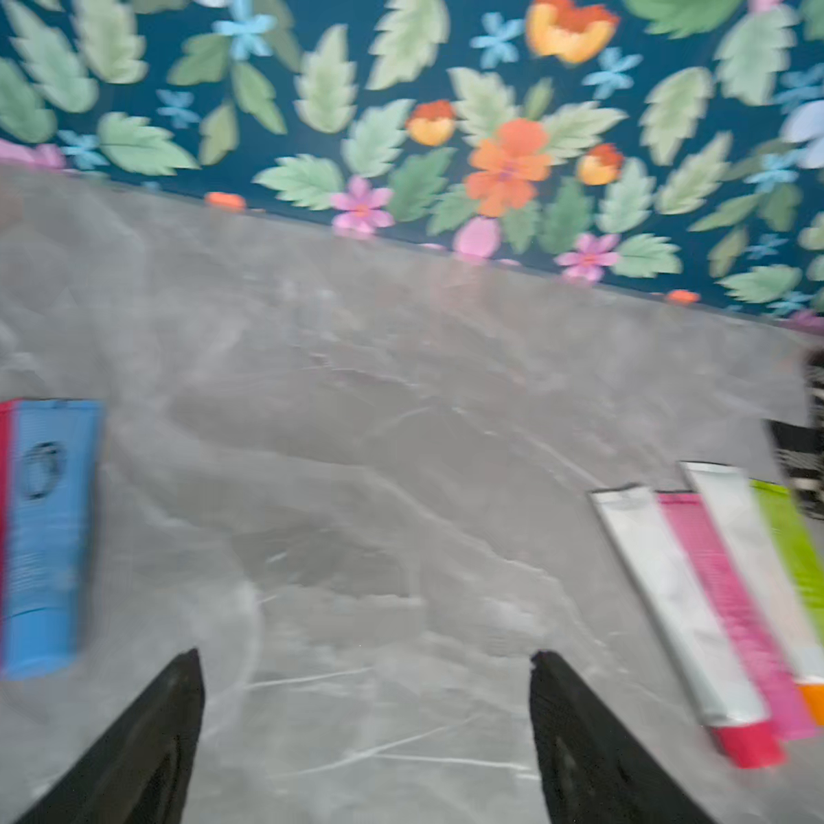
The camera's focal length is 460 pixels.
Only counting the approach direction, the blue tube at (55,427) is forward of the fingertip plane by 0.177 m.
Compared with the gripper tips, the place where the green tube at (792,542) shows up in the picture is higher.
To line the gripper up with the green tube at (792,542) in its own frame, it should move 0.313 m to the right and 0.149 m down.
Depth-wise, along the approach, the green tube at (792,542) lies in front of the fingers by 0.205 m.
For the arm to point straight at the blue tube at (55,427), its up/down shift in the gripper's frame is 0.041 m down.
